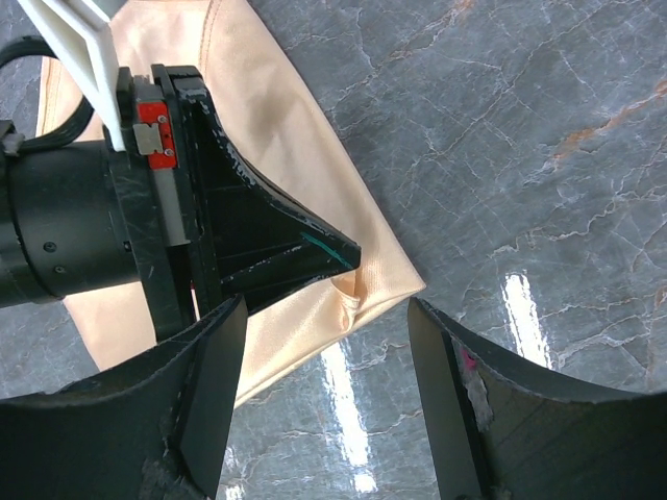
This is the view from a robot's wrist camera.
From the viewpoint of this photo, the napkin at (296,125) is 10.1in away.
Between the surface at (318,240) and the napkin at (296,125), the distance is 3.8in.
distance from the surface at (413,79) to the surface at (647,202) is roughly 5.4in
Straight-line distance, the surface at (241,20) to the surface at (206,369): 9.8in.
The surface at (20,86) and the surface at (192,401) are 14.9in apart.
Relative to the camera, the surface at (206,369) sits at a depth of 4.0in.
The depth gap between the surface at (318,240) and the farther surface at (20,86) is 5.6in.
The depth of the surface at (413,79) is 9.3in.
